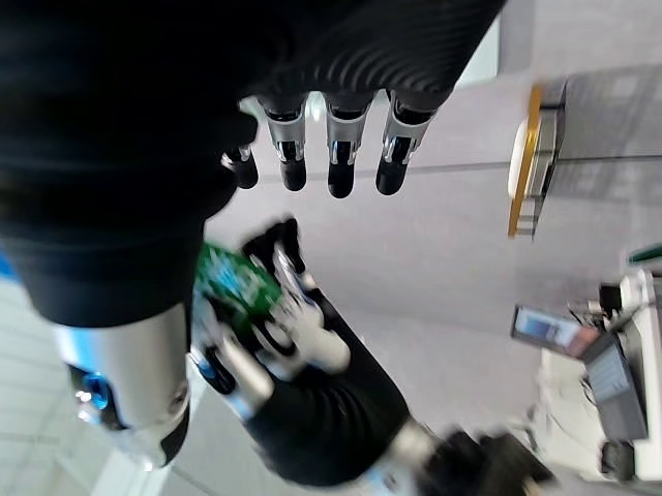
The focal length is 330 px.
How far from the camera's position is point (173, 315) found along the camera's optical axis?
121 millimetres

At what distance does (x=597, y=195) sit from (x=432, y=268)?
540 mm

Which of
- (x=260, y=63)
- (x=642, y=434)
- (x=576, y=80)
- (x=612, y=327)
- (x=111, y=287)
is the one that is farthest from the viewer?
(x=612, y=327)

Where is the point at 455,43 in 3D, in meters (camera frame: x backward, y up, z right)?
(-0.070, 0.047, 0.030)

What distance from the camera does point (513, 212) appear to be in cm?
63.6

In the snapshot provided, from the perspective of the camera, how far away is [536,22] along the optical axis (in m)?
0.47

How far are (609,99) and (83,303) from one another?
758 mm

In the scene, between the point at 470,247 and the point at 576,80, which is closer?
the point at 576,80

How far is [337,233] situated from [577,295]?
0.81 metres

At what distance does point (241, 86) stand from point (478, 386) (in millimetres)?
1570

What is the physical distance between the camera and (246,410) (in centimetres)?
20.9

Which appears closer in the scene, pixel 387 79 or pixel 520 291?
pixel 387 79

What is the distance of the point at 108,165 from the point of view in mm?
65

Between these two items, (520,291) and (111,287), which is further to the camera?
(520,291)

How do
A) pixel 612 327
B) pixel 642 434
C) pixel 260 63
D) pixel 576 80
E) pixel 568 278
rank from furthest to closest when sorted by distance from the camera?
1. pixel 568 278
2. pixel 612 327
3. pixel 642 434
4. pixel 576 80
5. pixel 260 63

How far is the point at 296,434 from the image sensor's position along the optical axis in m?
0.21

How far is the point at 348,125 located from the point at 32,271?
12.1cm

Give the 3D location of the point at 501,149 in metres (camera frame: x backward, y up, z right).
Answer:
(-0.688, 0.241, 0.389)

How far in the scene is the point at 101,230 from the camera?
0.08 m

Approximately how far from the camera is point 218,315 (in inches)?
8.30

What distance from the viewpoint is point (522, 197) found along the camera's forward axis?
59.6 centimetres

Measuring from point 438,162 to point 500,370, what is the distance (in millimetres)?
1030

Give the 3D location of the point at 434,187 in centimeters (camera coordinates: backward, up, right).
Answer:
(-83.5, 19.6, 30.5)
